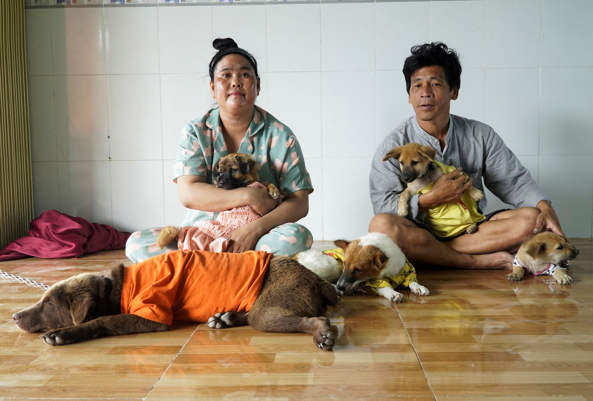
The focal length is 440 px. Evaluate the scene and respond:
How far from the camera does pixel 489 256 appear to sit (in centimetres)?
303

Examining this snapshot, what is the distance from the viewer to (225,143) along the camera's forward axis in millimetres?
2869

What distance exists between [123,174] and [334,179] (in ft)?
7.19

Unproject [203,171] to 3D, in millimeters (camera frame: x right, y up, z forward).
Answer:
(-593, 182, 2826)

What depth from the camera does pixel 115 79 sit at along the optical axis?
14.8 ft

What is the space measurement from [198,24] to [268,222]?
271cm

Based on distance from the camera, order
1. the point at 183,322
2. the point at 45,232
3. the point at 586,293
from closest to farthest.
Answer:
the point at 183,322 → the point at 586,293 → the point at 45,232

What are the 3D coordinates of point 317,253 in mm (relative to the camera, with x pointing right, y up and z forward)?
(121, -299, 2521)

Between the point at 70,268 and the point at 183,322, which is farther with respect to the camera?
the point at 70,268

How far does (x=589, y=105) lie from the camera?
429 cm

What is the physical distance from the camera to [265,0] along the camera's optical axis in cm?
435

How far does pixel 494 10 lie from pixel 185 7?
3.00 meters

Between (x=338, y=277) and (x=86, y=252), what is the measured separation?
2.63 meters

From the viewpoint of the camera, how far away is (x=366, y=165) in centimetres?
450

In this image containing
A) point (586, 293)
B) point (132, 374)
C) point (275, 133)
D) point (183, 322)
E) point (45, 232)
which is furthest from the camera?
point (45, 232)

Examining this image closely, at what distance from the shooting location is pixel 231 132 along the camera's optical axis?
2893 mm

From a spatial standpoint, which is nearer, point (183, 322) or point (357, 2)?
point (183, 322)

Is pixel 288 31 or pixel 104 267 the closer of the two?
pixel 104 267

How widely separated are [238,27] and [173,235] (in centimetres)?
264

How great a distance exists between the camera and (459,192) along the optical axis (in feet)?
9.54

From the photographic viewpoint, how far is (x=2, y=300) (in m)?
2.38

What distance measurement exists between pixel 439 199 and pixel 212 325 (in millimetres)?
1758

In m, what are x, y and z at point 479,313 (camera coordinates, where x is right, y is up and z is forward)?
(0.84, -0.52, 2.03)
